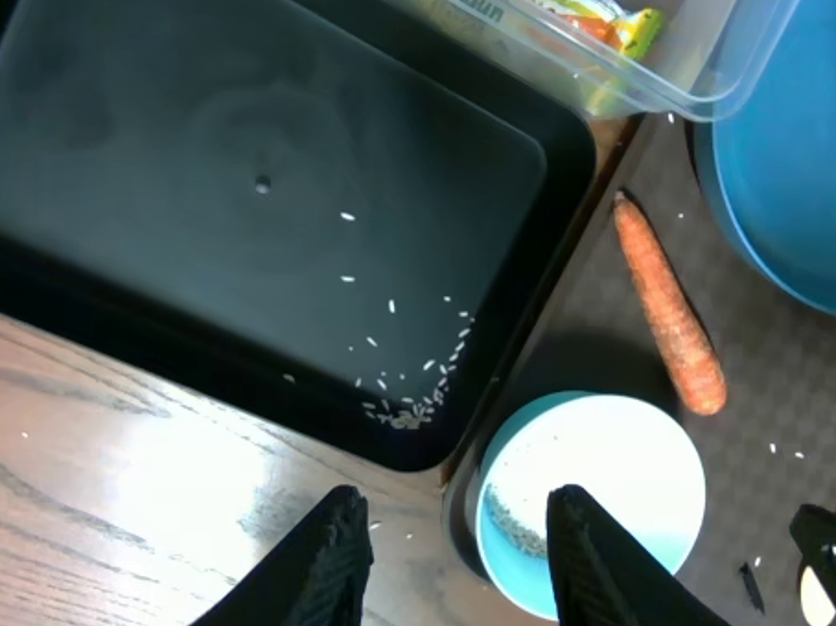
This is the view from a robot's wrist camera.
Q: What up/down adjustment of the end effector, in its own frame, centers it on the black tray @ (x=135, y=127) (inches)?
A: Up: 1.0 in
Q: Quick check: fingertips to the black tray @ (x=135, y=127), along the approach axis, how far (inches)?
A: 8.2 in
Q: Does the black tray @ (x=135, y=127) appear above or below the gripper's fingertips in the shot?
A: Above
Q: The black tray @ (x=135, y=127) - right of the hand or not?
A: No
